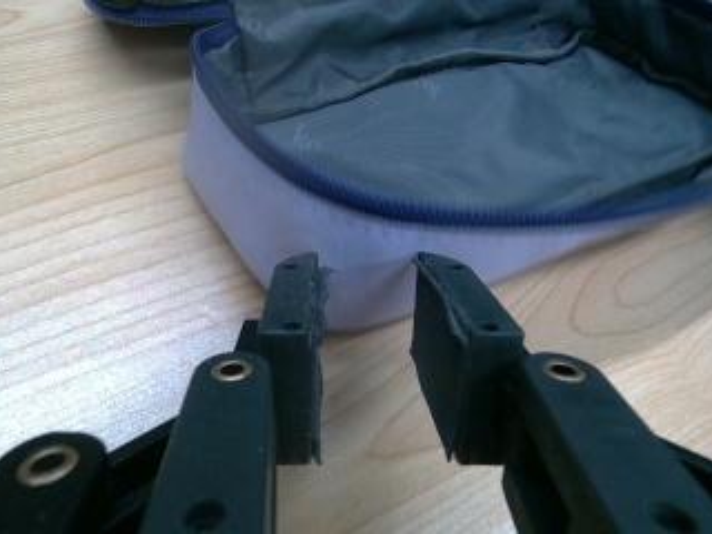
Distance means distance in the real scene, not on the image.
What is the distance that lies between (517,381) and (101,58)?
196mm

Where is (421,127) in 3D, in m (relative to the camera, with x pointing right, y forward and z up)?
(0.025, 0.186, 0.053)

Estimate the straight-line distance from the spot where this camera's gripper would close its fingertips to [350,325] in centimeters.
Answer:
1.6

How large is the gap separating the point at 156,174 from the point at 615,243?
0.161 m

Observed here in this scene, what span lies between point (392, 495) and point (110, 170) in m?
0.128

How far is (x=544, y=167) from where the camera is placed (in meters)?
0.188

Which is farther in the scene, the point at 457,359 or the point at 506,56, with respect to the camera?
the point at 506,56

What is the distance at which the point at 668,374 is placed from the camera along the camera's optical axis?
0.148 meters

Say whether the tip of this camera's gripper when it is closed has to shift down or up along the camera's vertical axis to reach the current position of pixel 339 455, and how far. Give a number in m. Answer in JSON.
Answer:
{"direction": "down", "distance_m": 0.037}

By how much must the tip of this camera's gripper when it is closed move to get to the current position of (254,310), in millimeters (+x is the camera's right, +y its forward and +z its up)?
(-29, 18, -4)

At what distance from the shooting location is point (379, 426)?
0.122 meters

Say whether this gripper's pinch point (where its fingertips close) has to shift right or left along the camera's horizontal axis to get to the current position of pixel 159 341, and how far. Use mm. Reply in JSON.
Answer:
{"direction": "left", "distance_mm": 52}

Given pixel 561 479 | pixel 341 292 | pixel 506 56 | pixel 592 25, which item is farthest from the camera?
pixel 592 25

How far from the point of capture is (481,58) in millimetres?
214

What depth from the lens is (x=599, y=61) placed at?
23.6 centimetres

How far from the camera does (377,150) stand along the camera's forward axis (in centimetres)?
17.6

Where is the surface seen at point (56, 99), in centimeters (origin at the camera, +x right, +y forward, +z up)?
(-10.8, 16.6, 6.1)

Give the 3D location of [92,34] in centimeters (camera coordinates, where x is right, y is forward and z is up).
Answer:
(-11.0, 19.3, 9.7)

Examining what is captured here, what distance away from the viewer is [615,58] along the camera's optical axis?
0.779 feet

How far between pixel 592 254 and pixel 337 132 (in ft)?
0.326

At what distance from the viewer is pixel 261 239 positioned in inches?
4.53

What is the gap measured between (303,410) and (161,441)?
2.2 cm

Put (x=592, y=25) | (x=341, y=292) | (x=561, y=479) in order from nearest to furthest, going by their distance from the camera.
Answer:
1. (x=561, y=479)
2. (x=341, y=292)
3. (x=592, y=25)

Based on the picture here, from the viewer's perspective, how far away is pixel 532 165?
0.187m

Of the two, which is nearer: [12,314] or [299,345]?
[299,345]

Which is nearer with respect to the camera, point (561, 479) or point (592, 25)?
point (561, 479)

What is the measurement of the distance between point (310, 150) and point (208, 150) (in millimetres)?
50
